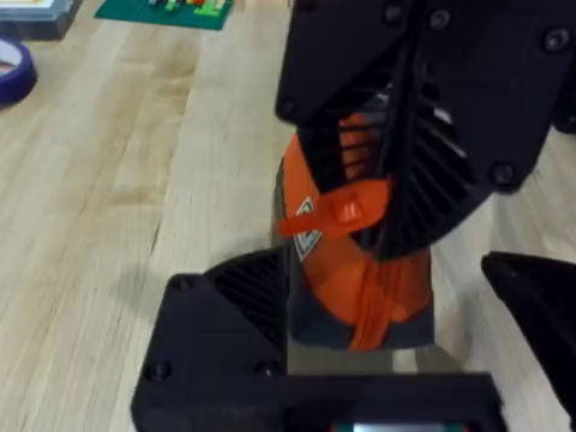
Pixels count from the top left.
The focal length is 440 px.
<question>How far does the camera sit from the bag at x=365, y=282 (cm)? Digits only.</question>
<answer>20.0</answer>
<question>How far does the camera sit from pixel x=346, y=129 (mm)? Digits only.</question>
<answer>161</answer>
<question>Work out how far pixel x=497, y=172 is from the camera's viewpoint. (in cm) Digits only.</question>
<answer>12.3</answer>
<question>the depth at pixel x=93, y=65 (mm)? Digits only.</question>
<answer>454</answer>
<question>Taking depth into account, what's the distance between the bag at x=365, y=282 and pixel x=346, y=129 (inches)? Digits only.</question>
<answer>3.0</answer>
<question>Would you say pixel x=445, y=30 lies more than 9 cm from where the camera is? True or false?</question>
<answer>True</answer>
